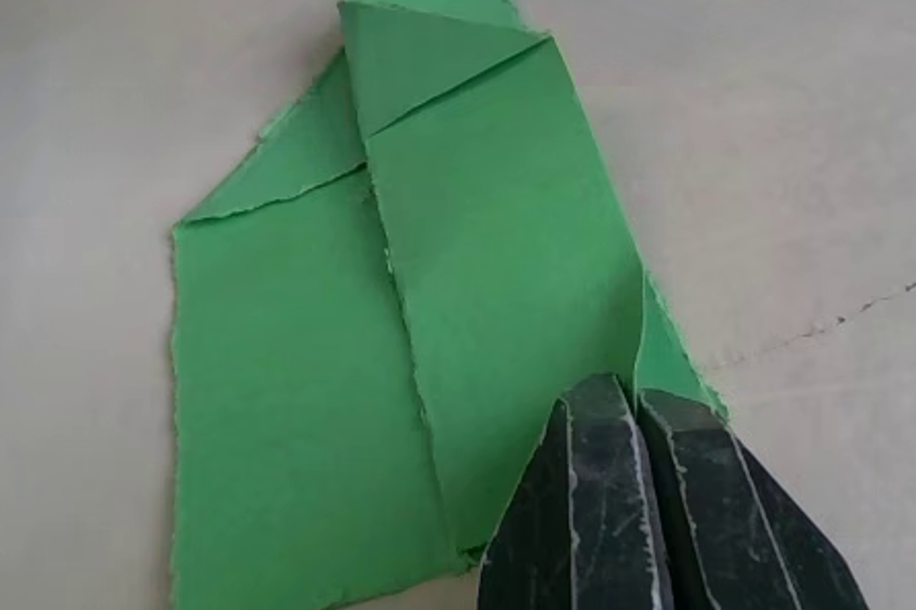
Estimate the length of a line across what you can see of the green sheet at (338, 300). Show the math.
Actual size: about 7.4 cm
Opposite edges: (177, 374), (607, 179)
Size in the image = sqrt((607 - 177)^2 + (374 - 179)^2) = 472 px
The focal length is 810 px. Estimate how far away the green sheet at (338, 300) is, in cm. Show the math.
Distance = focal length * actual size / size in the image = 810 * 7.4 / 472 = 12.7 cm
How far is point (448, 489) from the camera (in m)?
0.105
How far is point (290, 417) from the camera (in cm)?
11.6
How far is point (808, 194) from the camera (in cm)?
11.9
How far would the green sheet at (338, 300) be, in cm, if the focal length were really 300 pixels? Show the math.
Distance = focal length * actual size / size in the image = 300 * 7.4 / 472 = 4.7 cm
